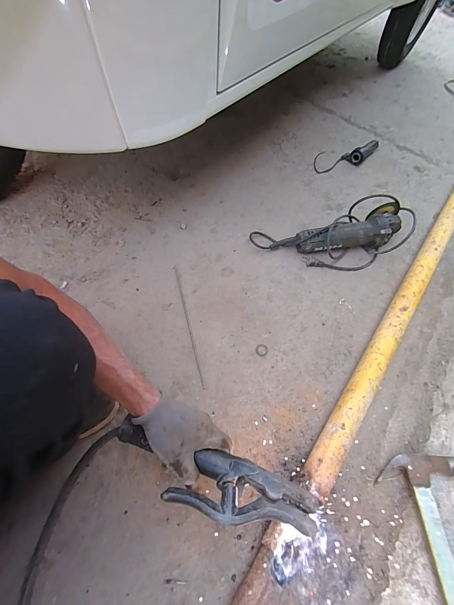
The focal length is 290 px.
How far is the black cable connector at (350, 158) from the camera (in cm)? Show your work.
Edge pixels: (313, 162), (378, 147)
True size ≈ 22.1 cm
Size in pixels = √((378 − 313)² + (162 − 147)²) = 67 px
Distance = focal length × true size / size in pixels = 290 × 22.1 / 67 = 95.7 cm
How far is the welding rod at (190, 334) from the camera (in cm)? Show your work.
Edge pixels: (175, 266), (204, 389)
True size ≈ 27.3 cm
Size in pixels = √((204 − 175)² + (389 − 266)²) = 126 px
Distance = focal length × true size / size in pixels = 290 × 27.3 / 126 = 62.8 cm
